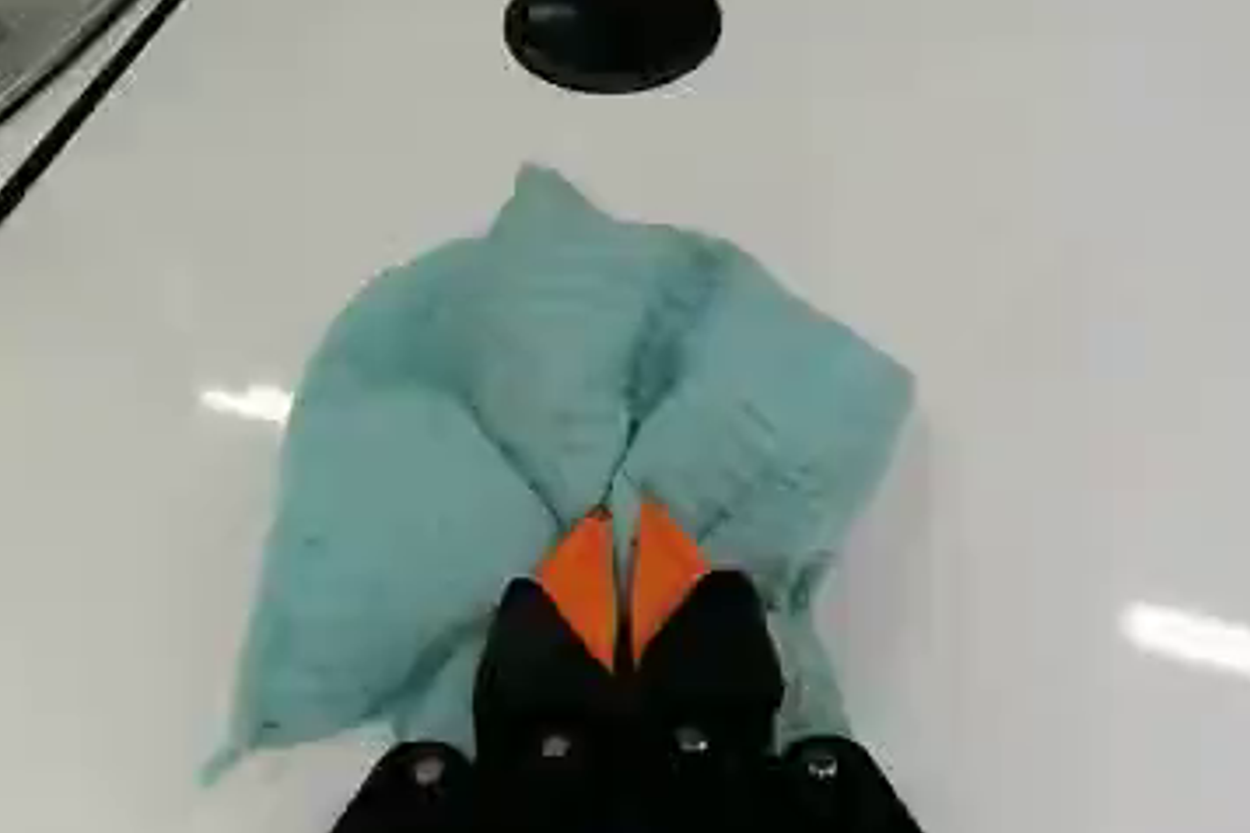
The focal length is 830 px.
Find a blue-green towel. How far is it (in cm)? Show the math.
Position in the image: (572, 358)
Edges: (284, 443), (833, 553)
Apparent size = √((833 − 284)² + (553 − 443)²) = 560 px
Physical size ≈ 13.8 cm
Distance from the camera = focal length × physical size ÷ apparent size = 830 × 13.8 ÷ 560 = 20.5 cm
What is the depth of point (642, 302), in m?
0.23
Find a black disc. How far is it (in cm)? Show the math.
Position in the image: (603, 26)
Edges: (505, 24), (719, 24)
Apparent size = 719 − 505 = 214 px
Physical size ≈ 8.5 cm
Distance from the camera = focal length × physical size ÷ apparent size = 830 × 8.5 ÷ 214 = 33.0 cm
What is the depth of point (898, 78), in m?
0.32
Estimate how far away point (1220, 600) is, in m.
0.21
